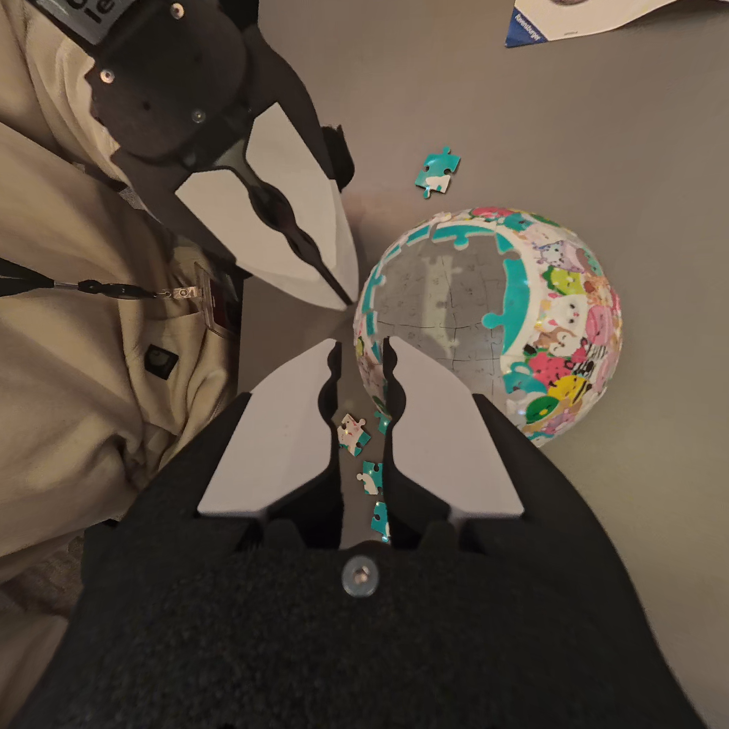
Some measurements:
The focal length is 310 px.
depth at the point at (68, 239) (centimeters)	29.9
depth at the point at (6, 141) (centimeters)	26.2
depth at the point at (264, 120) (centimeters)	13.7
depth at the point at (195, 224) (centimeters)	14.2
